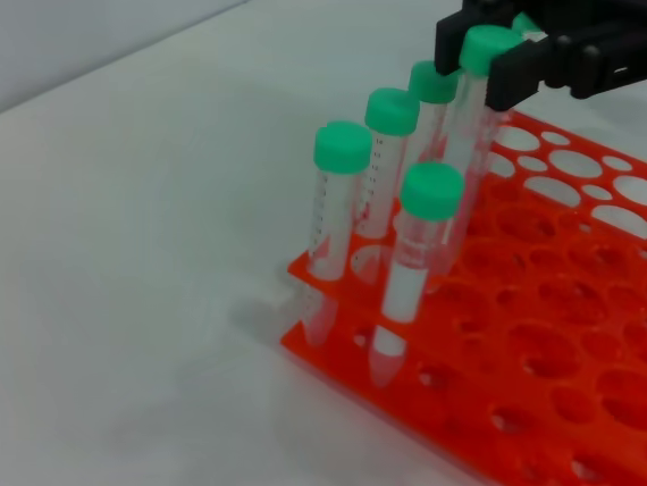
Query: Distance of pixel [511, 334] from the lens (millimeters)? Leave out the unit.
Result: 276
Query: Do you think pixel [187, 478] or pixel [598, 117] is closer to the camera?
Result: pixel [187, 478]
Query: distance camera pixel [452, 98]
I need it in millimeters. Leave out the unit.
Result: 297
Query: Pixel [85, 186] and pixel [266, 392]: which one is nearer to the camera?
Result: pixel [266, 392]
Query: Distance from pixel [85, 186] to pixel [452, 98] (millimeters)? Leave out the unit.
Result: 215
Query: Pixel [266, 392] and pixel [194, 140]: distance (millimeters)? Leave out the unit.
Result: 203
